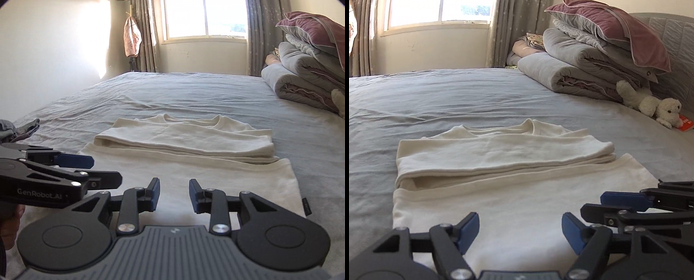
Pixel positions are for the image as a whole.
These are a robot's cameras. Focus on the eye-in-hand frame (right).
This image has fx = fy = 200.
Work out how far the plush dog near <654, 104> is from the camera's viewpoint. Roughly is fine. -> ~71 cm
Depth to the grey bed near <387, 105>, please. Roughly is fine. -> ~52 cm
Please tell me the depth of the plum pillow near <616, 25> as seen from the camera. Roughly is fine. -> ~63 cm
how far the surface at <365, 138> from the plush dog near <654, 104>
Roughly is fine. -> ~97 cm
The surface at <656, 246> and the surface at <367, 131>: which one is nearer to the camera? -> The surface at <656, 246>
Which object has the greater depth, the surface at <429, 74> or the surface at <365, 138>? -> The surface at <429, 74>
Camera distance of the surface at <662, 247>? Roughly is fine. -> ~6 cm
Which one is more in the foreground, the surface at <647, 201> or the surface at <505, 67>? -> The surface at <647, 201>
